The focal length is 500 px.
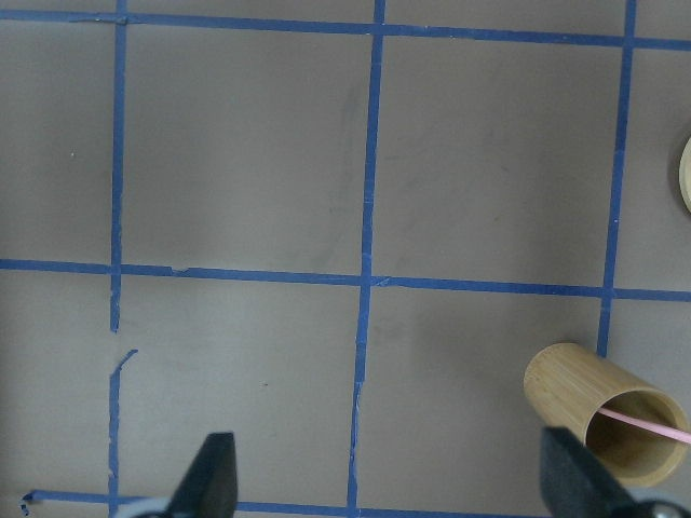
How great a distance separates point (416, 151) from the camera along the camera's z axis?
0.480 m

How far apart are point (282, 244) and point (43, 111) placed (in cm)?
26.2

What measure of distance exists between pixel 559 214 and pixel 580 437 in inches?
8.27

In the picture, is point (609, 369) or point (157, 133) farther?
point (157, 133)

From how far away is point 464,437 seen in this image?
0.505 meters

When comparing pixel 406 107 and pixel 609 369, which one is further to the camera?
pixel 406 107

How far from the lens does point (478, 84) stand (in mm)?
474

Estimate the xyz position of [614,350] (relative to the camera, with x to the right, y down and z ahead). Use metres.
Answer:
(0.262, 0.094, 0.496)

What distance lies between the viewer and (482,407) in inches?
19.75

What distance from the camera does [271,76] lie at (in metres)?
0.474

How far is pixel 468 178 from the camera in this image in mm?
482

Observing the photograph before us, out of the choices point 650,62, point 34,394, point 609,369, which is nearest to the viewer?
point 609,369

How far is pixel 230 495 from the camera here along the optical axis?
5.42 inches

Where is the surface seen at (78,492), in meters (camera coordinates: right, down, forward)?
(-0.282, 0.245, 0.512)

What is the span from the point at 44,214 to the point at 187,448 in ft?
0.894

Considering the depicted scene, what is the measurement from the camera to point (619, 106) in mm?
475

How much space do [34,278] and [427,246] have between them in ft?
1.279
